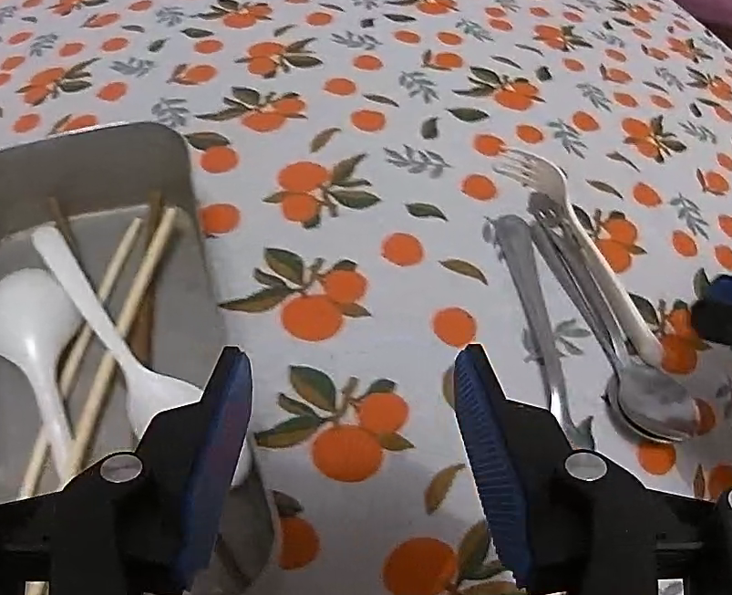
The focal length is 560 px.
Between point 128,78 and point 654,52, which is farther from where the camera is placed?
point 654,52

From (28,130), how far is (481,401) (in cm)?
33.4

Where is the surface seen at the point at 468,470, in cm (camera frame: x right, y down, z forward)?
(4.1, 7.0, 21.6)

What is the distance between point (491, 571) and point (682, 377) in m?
0.14

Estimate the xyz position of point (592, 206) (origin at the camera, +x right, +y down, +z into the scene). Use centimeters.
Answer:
(13.5, -5.1, 31.1)

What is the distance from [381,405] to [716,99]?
16.41 inches

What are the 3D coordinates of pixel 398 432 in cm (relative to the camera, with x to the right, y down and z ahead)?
(1.3, 5.5, 22.4)

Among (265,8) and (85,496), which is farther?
(265,8)

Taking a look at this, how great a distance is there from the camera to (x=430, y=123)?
33.8cm

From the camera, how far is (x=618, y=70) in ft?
1.35

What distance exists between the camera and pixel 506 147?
0.33 meters

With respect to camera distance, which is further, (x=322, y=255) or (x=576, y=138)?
(x=576, y=138)

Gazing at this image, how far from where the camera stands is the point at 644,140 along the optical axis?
0.35m

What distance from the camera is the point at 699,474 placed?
219 millimetres

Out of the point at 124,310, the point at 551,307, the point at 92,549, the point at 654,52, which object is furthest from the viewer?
the point at 654,52

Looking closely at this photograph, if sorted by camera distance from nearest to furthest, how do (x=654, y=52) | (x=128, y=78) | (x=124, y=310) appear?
(x=124, y=310), (x=128, y=78), (x=654, y=52)

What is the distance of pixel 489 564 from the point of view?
7.67 inches

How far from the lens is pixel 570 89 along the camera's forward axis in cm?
38.1

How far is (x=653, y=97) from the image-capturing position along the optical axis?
0.39 meters

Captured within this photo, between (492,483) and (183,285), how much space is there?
195 mm

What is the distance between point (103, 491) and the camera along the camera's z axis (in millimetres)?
74

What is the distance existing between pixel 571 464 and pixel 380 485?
0.14m

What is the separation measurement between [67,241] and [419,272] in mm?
177
